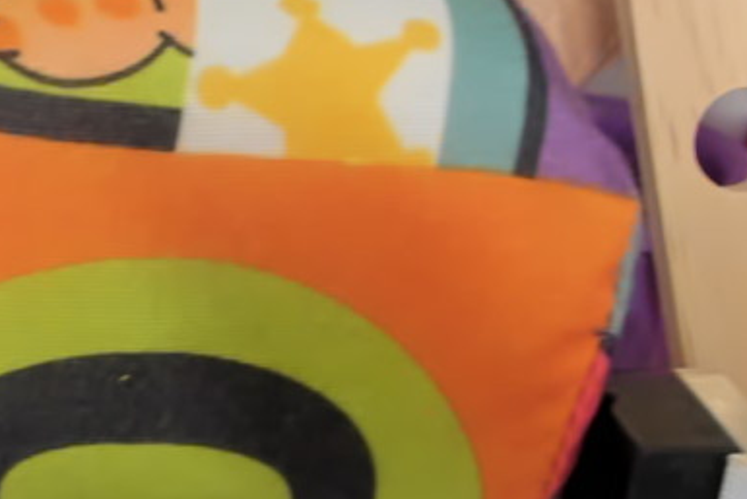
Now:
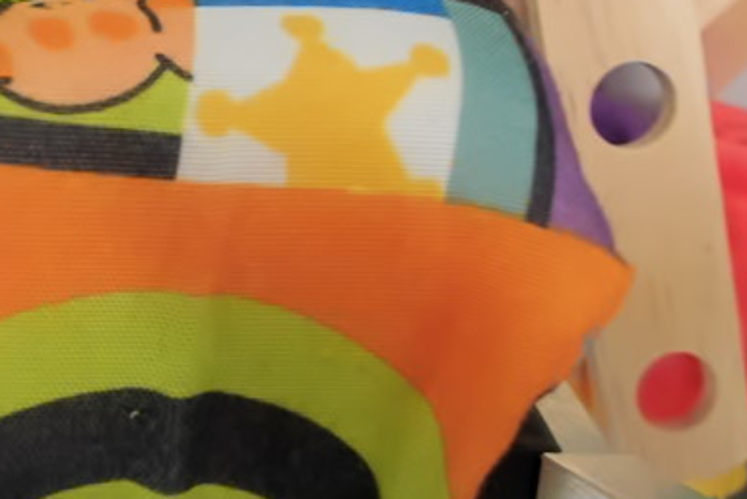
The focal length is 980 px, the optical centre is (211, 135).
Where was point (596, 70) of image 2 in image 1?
[703, 97]
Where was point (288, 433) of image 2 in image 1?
moved
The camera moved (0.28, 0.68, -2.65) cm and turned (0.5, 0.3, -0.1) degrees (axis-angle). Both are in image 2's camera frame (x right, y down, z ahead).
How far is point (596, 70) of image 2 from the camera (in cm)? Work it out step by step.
Same point in image 1: (703, 97)
Lens distortion: small
Corrected for the turn = (703, 97) rotated by (-0.5, -0.3, 0.1) degrees = (697, 107)
Shift in x = 697 - 596 = 101 px
Pixels from centre = 697 - 211 = 486 px
Depth = (focal length × move right - pixels from centre × move ahead) / shift = (980 × 0.28 - 486 × (-2.65)) / 101 = (274.4 - (-1287.9)) / 101 = 1562.3 / 101 = 15.5 cm
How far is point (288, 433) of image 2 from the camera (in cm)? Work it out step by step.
Same point in image 1: it moved, so can't triangulate
Estimated depth ≈ 9.1 cm
